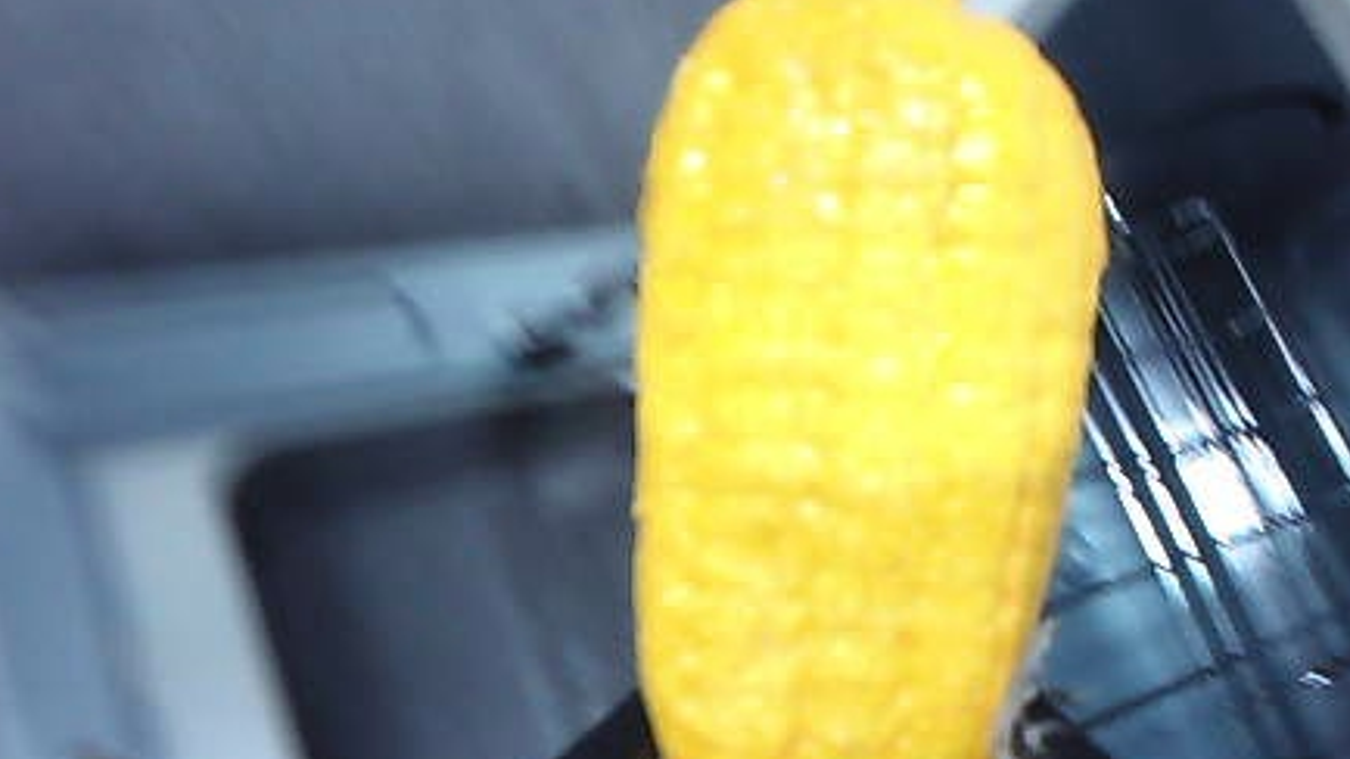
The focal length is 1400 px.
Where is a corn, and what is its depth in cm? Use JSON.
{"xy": [869, 216], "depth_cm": 9.8}
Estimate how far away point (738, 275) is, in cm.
10.0
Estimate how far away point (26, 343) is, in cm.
23.2
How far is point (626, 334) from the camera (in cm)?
29.0
